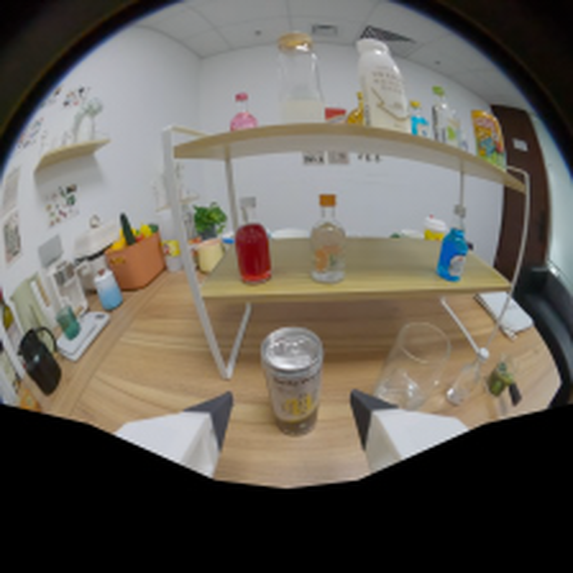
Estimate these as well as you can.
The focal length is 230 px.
* **farther object (the blue bottle located at (x=451, y=251) | the spot at (x=246, y=190)):** the spot at (x=246, y=190)
* **the silver drink can located at (x=292, y=379) distance from the red bottle located at (x=254, y=251):** 140 mm
* **more distant of the spot at (x=205, y=448) / the wooden table located at (x=154, y=351):** the wooden table located at (x=154, y=351)
* **nearer the camera, the silver drink can located at (x=292, y=379) or the amber cap located at (x=328, y=200):** the silver drink can
* **farther from viewpoint the red bottle located at (x=254, y=251) vs the spot at (x=193, y=239):** the spot at (x=193, y=239)
